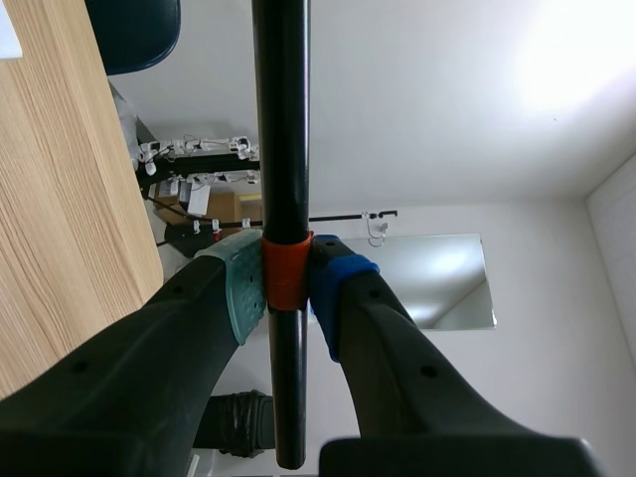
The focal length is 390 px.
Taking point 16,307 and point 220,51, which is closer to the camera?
point 16,307

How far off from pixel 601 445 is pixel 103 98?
2704 mm

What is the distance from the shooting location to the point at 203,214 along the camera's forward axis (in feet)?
6.188

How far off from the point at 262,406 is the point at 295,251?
2023mm

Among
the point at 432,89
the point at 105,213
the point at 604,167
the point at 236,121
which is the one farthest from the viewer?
the point at 604,167

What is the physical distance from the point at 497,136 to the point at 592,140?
0.504m

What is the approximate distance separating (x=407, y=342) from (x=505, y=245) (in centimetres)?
263.1

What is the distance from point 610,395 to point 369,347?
2.741m

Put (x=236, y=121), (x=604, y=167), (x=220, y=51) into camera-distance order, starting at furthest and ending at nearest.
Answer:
1. (x=604, y=167)
2. (x=236, y=121)
3. (x=220, y=51)

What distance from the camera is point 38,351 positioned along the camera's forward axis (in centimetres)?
36.7

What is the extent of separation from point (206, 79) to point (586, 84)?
1.544 metres

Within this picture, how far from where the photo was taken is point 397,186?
7.456ft

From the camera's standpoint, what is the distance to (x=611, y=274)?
7.568 feet

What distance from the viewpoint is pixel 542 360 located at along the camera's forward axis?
2217 mm

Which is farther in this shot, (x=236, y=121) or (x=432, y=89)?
(x=236, y=121)

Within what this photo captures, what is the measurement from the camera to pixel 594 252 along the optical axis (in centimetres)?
240.3

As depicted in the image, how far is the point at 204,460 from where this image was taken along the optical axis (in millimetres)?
1887

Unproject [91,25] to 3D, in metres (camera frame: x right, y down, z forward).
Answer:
(-0.290, -0.264, 0.479)

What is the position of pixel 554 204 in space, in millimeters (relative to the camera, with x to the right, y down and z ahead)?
(1501, -212, 2518)

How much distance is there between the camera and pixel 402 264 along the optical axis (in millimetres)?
2447

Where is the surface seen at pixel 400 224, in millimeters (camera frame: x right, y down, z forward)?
(497, -81, 2526)

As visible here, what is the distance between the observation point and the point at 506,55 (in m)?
1.435

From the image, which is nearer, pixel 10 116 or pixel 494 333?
pixel 10 116
